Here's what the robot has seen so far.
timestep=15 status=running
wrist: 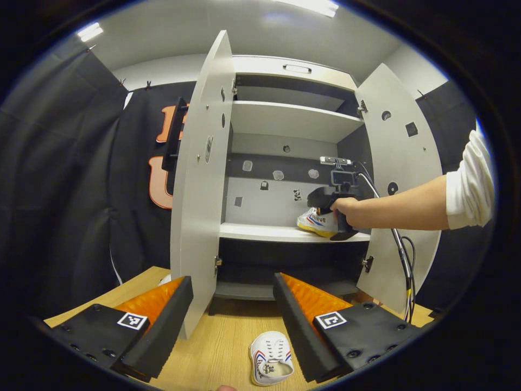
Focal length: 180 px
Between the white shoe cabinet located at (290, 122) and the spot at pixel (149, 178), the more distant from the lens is the spot at pixel (149, 178).
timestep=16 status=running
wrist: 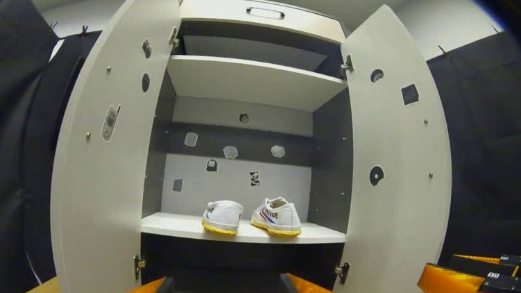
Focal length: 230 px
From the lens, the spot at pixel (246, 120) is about 763 millimeters away.
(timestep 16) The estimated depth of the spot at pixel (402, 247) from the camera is 317 millimeters.
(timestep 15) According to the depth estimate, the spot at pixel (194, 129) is 204 millimeters from the camera.
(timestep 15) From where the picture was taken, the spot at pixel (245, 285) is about 463 millimeters away.
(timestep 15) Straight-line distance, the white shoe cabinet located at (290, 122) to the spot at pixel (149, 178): 833 millimeters.
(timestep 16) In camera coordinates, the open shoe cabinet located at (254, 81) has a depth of 663 millimeters.
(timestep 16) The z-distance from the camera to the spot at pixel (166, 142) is 655 millimeters.
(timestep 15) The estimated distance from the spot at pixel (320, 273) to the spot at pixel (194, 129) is 670 millimeters.
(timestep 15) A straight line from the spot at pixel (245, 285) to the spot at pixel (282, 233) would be 213 millimeters long.
